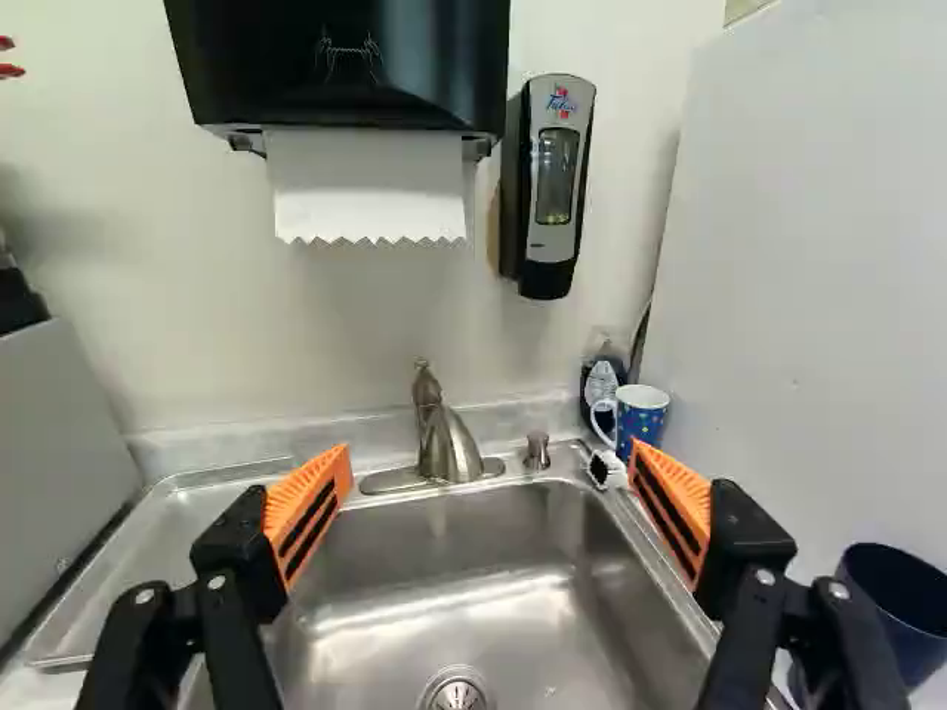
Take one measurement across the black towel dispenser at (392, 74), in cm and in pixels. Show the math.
Real size: about 28.7 cm
Edge pixels: (182, 74), (506, 74)
Size in pixels = 506 - 182 = 324 px
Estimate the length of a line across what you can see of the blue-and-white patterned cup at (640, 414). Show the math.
Real size: about 14.3 cm
Edge pixels: (603, 440), (668, 396)
Size in pixels = sqrt((668 - 603)^2 + (440 - 396)^2) = 78 px
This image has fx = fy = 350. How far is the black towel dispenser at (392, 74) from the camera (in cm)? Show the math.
Distance from the camera = focal length * real size / size in pixels = 350 * 28.7 / 324 = 31.0 cm
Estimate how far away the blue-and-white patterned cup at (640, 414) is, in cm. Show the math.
Distance from the camera = focal length * real size / size in pixels = 350 * 14.3 / 78 = 64.2 cm
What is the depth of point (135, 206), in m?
0.479
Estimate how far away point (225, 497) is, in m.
0.611
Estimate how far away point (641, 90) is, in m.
0.549
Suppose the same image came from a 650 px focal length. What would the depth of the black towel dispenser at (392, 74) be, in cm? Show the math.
Distance from the camera = focal length * real size / size in pixels = 650 * 28.7 / 324 = 57.6 cm
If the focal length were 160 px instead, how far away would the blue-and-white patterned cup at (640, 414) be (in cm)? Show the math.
Distance from the camera = focal length * real size / size in pixels = 160 * 14.3 / 78 = 29.3 cm
